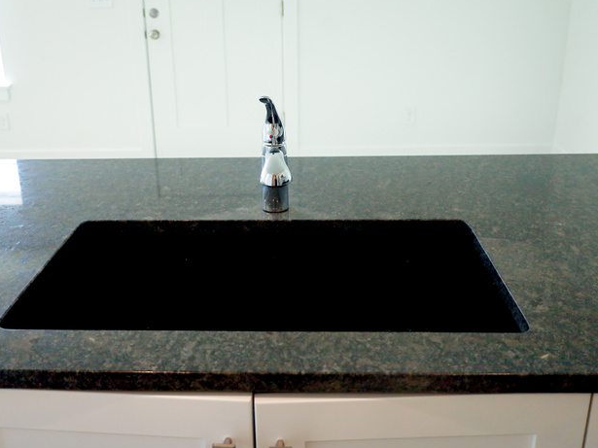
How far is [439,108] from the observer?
4027mm

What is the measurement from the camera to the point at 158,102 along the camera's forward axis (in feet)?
12.9

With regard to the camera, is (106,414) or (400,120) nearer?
(106,414)

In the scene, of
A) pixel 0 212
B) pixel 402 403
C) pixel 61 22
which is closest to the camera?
pixel 402 403

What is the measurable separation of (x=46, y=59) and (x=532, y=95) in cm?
312

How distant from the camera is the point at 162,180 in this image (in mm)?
1300

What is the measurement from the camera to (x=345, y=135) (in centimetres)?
409

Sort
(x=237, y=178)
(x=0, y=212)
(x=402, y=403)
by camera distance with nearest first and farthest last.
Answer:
(x=402, y=403)
(x=0, y=212)
(x=237, y=178)

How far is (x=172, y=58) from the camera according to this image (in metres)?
3.83

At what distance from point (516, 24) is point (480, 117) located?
1.96 ft

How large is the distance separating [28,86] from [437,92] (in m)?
2.65

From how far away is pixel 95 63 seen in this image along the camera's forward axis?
3.84m

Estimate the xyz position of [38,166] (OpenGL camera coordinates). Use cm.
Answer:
(-61, 13, -140)

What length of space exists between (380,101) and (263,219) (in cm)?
310

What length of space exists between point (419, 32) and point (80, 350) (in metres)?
3.56

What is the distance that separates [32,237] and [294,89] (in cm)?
311

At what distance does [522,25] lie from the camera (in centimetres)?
383

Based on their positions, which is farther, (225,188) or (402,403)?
(225,188)

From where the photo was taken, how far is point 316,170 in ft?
4.46

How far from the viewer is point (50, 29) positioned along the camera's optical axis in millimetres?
3772

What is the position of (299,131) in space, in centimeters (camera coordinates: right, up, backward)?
(0, 61, -405)

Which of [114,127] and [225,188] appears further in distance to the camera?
[114,127]

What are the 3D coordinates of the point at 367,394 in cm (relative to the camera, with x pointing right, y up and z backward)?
(7, -19, -68)
